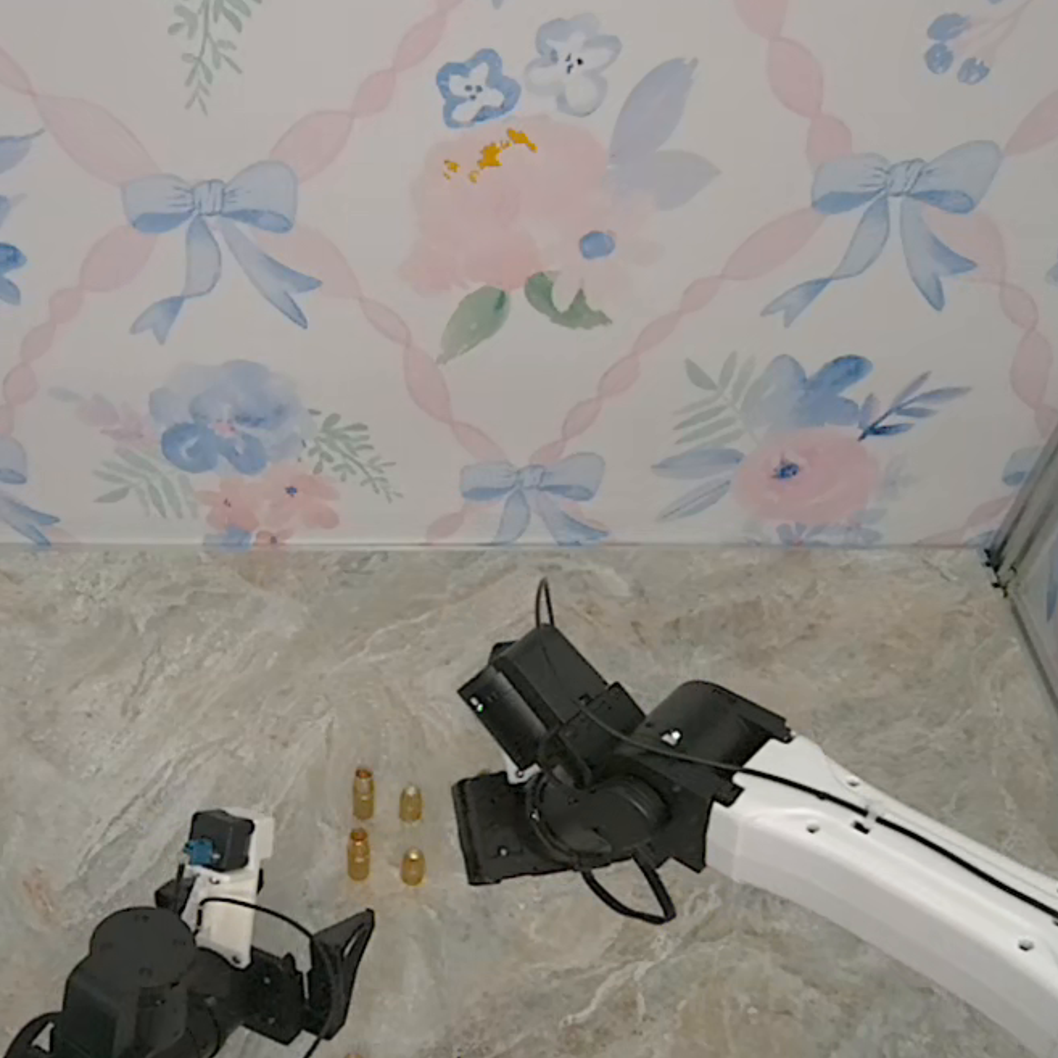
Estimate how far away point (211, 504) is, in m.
1.225
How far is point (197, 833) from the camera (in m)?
0.722
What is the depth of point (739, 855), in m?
0.554
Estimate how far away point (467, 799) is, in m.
0.747
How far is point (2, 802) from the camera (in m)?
1.051
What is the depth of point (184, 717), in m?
1.107
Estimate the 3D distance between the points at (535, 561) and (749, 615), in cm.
21.8
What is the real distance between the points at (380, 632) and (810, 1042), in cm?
52.3
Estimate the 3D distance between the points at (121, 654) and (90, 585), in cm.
9.9
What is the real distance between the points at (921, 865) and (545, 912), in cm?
49.3
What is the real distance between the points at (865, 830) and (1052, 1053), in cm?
11.0
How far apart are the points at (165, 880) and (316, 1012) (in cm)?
29.1
